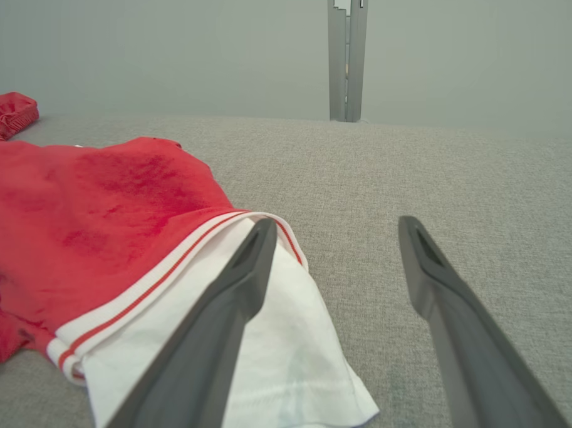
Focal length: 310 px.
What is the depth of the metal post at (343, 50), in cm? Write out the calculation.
True span ≈ 7.6 cm
Endpoints: (328, 50), (364, 50)
Span in the image = 364 − 328 = 36 px
Depth = focal length × true span ÷ span in the image = 310 × 7.6 ÷ 36 = 65.4 cm
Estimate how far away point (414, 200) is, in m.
0.260
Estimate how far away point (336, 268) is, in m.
0.204
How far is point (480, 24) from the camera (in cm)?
58.1
